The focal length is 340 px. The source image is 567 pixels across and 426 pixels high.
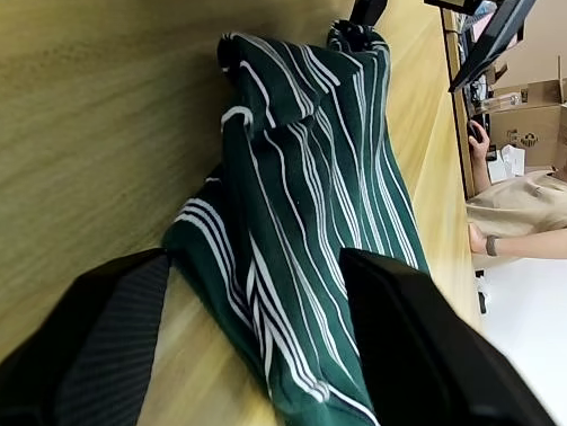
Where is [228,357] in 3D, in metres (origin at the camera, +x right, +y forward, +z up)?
(-0.020, 0.119, -0.052)

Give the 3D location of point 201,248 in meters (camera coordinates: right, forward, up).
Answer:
(-0.026, 0.107, -0.011)

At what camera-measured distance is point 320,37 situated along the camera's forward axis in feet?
0.77

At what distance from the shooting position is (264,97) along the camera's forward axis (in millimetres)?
129

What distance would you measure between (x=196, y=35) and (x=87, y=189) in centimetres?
7.5

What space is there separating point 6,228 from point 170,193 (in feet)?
0.15

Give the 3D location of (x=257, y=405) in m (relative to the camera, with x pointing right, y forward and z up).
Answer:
(-0.010, 0.130, -0.074)

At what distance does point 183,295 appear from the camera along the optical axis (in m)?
0.11

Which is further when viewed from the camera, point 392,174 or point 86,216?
point 392,174

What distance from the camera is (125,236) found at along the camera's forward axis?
9.3cm

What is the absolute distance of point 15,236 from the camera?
0.07 metres

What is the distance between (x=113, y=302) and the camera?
0.07m

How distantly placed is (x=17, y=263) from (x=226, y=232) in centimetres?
5.9

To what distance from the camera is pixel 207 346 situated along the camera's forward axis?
0.11m

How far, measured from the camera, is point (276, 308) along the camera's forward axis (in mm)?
122

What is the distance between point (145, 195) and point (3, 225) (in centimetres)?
3.8

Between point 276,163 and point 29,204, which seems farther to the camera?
point 276,163

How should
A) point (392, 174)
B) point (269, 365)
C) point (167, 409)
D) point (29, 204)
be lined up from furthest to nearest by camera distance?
point (392, 174) > point (269, 365) > point (167, 409) > point (29, 204)

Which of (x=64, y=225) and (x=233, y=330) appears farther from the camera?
(x=233, y=330)

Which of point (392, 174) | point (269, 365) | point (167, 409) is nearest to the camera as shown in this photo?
point (167, 409)

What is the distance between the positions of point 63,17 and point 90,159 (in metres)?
0.04

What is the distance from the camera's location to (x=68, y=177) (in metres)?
0.08

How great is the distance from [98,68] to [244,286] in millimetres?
81
